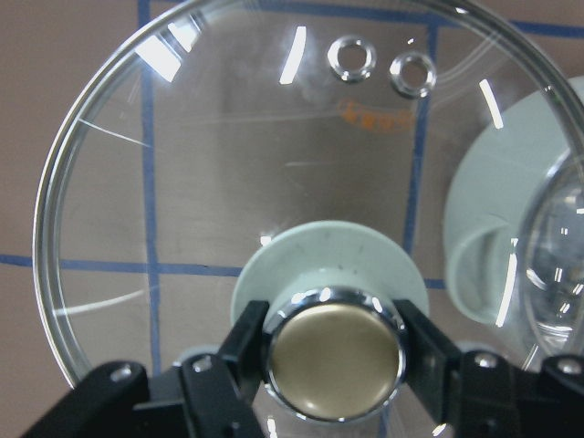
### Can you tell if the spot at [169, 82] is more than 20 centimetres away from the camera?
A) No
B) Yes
B)

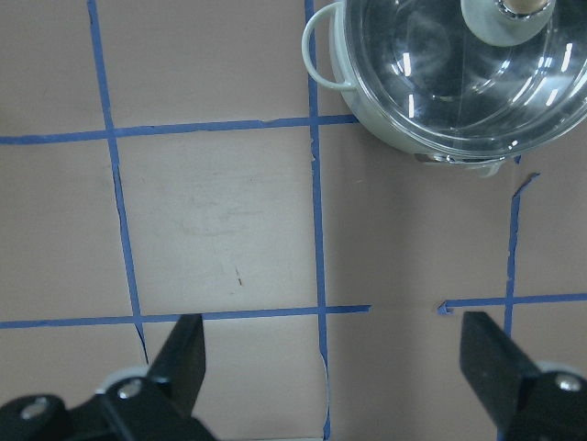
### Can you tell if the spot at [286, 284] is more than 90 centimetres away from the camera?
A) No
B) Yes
A)

